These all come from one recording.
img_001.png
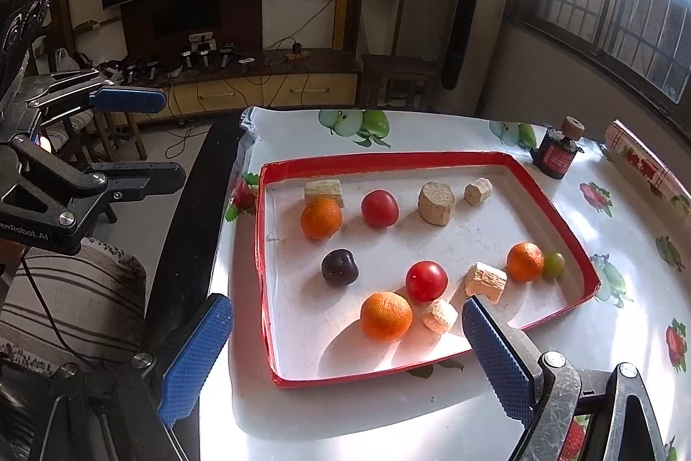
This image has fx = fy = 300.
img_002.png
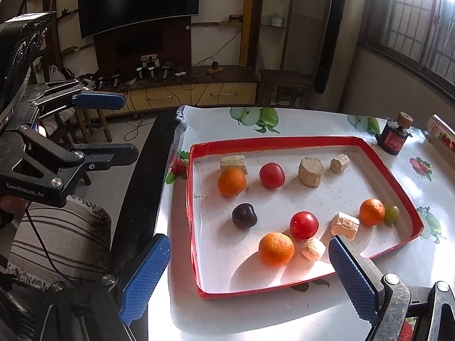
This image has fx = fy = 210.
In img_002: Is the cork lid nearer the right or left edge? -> right
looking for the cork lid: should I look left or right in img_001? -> right
